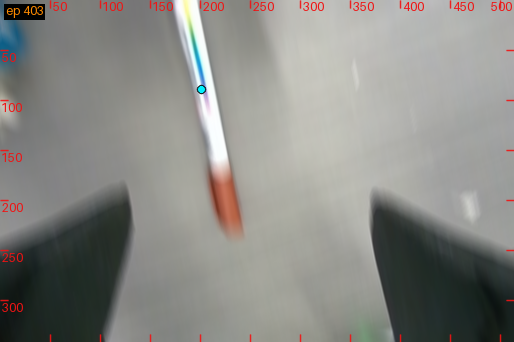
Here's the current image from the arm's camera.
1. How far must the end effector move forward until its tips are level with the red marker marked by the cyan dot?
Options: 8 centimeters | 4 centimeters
8 centimeters
